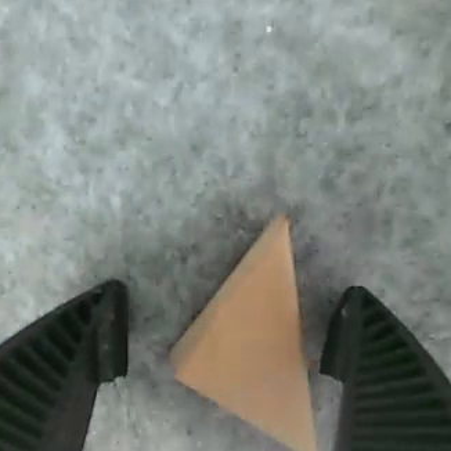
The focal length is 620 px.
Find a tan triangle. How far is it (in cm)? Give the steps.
Location: (252, 343)
Edges: (171, 354), (302, 337)
Size in the image = √((302 - 171)² + (354 - 337)²) = 132 px
Physical size ≈ 2.5 cm
Depth = focal length · physical size / size in the image = 620 · 2.5 / 132 = 11.7 cm
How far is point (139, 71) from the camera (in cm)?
10.7
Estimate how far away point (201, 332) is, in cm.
11.4
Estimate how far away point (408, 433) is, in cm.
8.6
